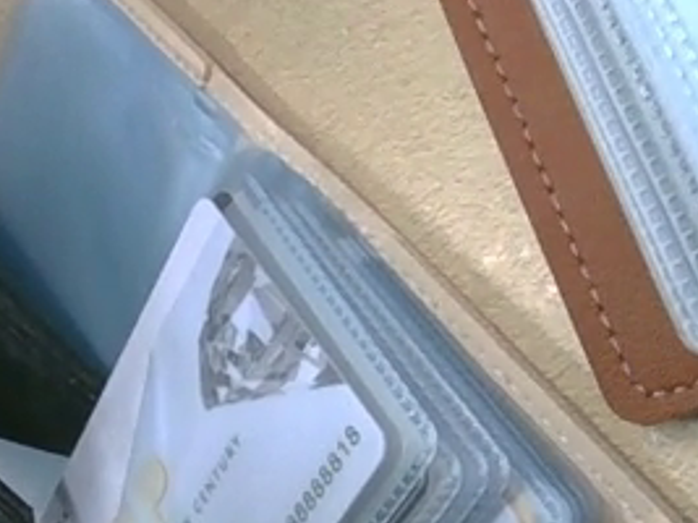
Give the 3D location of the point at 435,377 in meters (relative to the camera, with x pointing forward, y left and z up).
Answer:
(0.144, -0.010, -0.015)

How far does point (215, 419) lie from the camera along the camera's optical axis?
0.522ft

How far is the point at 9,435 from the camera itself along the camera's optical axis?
0.201 metres

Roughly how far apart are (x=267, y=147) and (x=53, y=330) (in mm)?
51

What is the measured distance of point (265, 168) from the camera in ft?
0.550

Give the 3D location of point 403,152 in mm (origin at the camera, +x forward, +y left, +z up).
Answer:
(163, -7, 15)

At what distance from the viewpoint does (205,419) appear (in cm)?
16.1

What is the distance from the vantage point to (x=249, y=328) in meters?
0.156

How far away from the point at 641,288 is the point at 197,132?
77mm

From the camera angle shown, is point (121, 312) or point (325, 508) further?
point (121, 312)

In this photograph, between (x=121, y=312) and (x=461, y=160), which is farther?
(x=121, y=312)

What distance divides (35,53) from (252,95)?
47mm

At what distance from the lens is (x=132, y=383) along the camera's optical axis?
0.176 meters

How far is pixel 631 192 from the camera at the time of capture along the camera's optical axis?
0.120m

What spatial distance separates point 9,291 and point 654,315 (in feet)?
0.356

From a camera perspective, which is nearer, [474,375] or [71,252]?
[474,375]

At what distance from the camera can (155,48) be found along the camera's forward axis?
190 mm

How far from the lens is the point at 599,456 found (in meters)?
0.142

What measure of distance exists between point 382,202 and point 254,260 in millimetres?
21

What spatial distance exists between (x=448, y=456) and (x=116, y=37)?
9.7 centimetres

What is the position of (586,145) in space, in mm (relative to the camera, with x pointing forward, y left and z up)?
(137, -26, 13)
